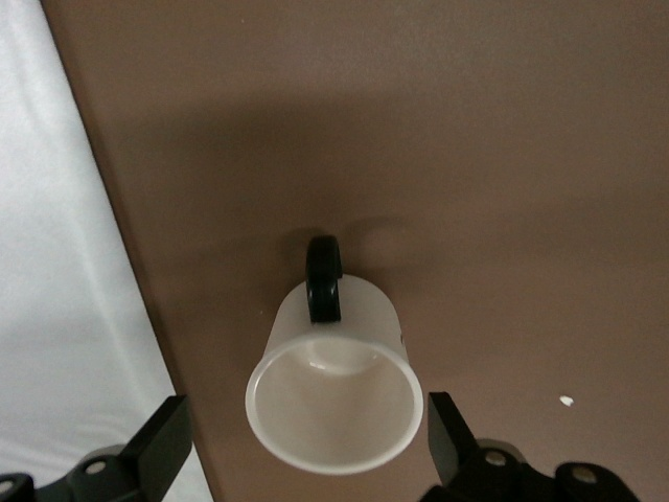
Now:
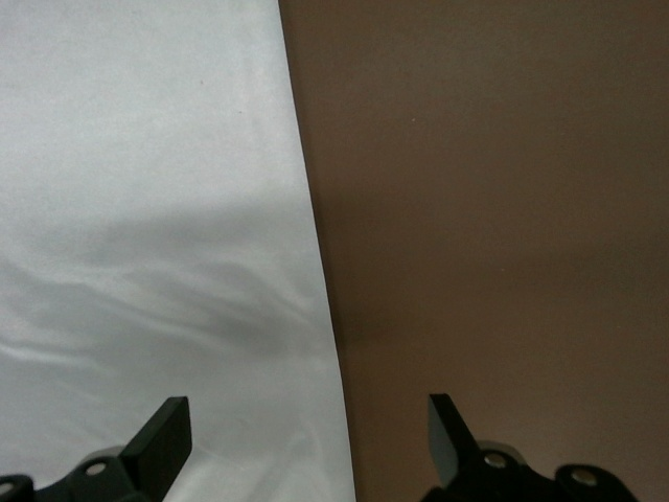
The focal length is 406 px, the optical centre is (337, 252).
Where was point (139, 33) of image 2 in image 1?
out of view
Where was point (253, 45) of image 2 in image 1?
[94, 242]
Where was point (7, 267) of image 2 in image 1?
out of view
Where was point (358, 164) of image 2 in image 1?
[208, 343]
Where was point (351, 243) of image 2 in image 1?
[210, 404]
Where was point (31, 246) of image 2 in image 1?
out of view
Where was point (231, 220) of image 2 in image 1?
[97, 382]
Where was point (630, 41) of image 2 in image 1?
[454, 253]
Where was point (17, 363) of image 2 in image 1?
out of view
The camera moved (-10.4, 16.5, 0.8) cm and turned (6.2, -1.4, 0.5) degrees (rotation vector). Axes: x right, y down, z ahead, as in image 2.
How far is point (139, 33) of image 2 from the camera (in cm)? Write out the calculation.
Same point in image 1: out of view, so can't triangulate
Depth by eye ≈ 27.5 cm
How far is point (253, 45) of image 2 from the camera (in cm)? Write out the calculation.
Same point in image 1: (94, 242)
Lens distortion: small
With the camera's turn undone = (94, 242) rotated by (-6.2, 1.4, -0.5) degrees = (107, 288)
Shift in y = 288 − 45 = 243 px
Pixels from centre = 288 − 252 = 36 px
Depth = (focal length × move down − pixels from centre × move ahead) ÷ shift = (406 × 16.5 − 36 × 0.8) ÷ 243 = (6699 − 28.8) ÷ 243 = 6670.2 ÷ 243 = 27.4 cm
